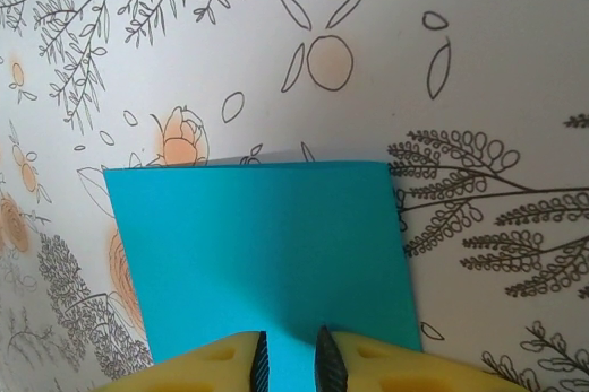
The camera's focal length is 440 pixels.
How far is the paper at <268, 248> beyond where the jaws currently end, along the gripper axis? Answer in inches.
Around 0.4in.
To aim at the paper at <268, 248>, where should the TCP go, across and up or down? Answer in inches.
0.3in to the left / 0.7in up.
